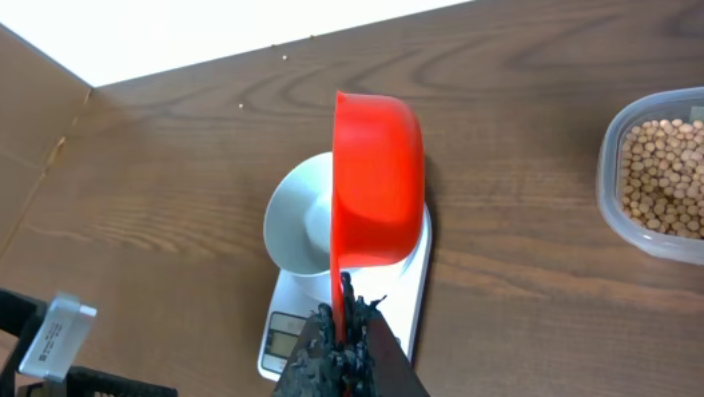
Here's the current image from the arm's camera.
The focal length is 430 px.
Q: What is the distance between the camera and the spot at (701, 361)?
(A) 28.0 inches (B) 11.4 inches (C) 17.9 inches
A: B
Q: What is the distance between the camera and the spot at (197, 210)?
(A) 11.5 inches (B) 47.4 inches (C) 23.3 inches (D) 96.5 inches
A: C
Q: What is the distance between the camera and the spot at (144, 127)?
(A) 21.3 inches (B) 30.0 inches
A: B
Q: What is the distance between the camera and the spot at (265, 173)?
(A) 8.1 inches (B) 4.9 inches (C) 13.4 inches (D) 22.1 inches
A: D
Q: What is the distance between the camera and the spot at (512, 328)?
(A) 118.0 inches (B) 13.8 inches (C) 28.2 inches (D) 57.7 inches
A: B
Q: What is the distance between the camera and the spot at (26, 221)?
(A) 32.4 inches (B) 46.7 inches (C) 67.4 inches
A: A
